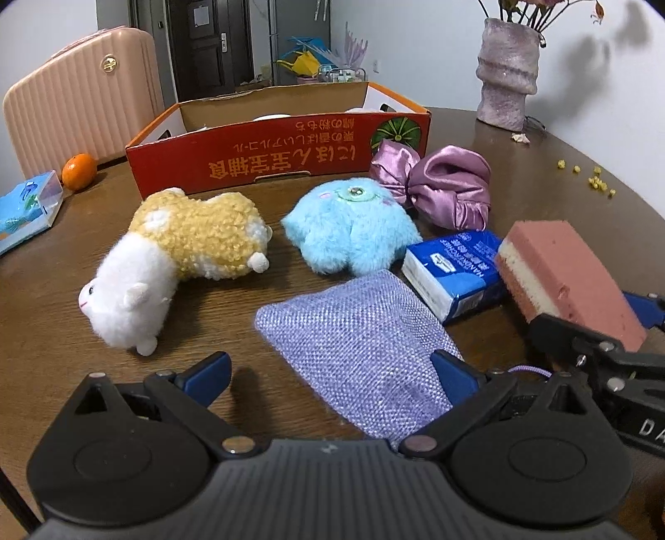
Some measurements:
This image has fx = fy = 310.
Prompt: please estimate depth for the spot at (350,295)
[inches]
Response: Around 6.2 inches.

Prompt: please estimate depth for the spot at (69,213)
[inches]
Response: Around 12.2 inches.

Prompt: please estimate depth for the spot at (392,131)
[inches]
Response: Around 11.8 inches.

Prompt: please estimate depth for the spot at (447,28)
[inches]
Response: Around 33.6 inches.

